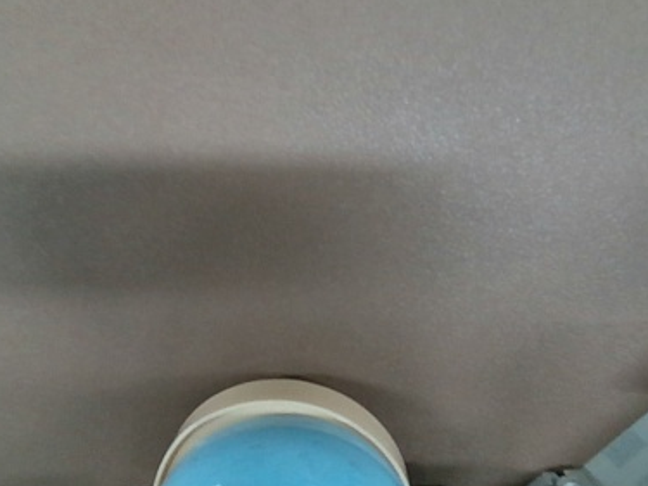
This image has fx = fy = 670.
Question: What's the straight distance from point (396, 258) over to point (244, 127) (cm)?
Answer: My estimate is 4.6 cm.

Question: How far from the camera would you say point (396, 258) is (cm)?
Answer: I'd estimate 15.6 cm.

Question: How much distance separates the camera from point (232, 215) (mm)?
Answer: That's 156 mm.

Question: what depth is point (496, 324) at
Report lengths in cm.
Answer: About 15.7 cm.

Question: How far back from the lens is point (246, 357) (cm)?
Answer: Roughly 15.8 cm.

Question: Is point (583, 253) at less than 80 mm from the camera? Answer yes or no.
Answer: no

